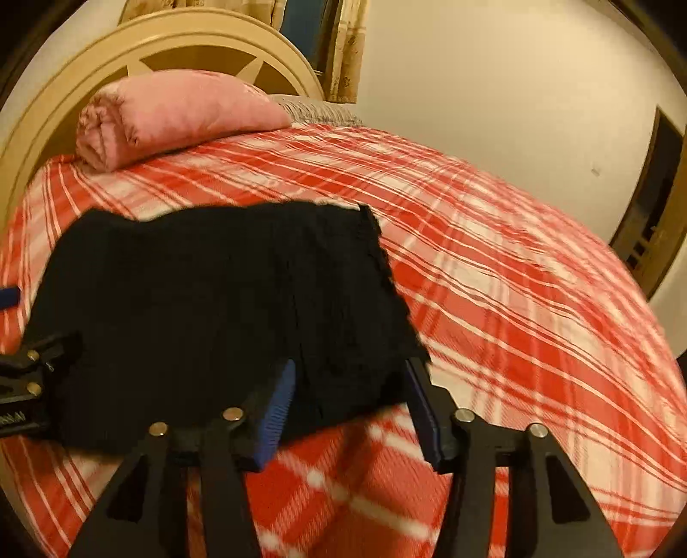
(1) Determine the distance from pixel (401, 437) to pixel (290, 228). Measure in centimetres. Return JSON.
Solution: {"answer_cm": 15}
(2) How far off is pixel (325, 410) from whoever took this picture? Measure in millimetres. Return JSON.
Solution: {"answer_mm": 126}
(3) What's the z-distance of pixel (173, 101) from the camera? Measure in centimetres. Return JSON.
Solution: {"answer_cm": 34}
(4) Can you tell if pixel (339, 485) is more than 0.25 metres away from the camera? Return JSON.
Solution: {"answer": false}
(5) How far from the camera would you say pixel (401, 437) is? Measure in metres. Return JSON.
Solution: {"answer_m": 0.13}
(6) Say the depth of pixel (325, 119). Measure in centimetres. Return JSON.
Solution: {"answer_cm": 93}
